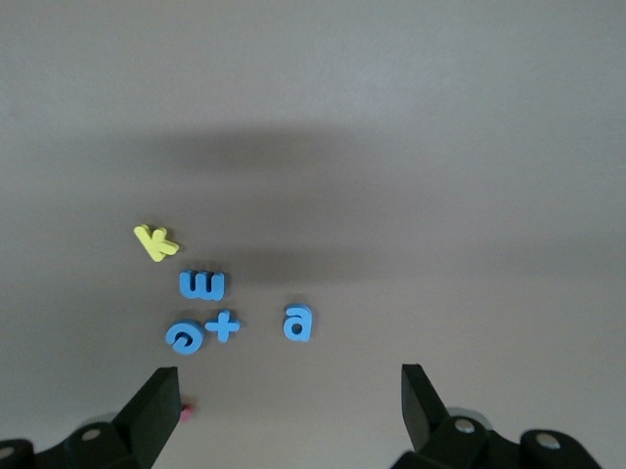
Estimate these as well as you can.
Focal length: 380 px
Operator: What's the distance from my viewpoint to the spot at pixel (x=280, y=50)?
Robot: about 26.9 cm
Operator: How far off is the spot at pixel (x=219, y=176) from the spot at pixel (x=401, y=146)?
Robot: about 14.3 cm
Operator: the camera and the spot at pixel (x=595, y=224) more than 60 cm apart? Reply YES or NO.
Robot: NO
